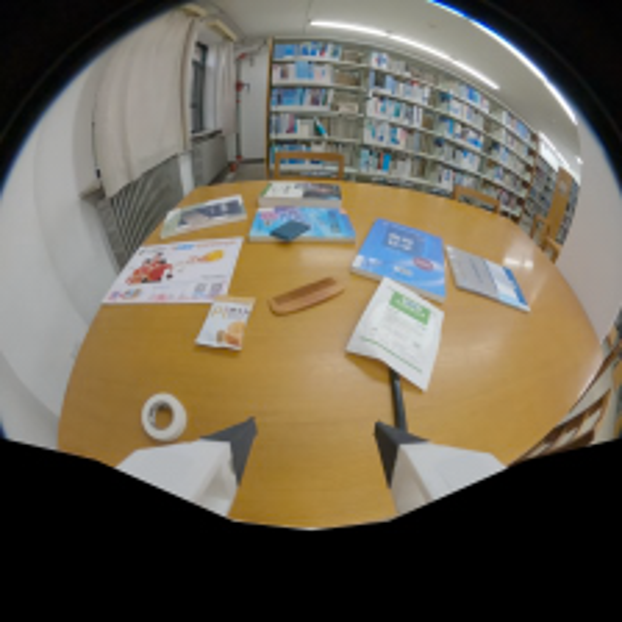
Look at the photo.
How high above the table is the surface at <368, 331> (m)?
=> about 0.021 m
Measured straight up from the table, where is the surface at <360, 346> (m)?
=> about 0.017 m
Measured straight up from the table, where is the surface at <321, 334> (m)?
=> about 0.000 m
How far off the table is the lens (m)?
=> about 0.292 m
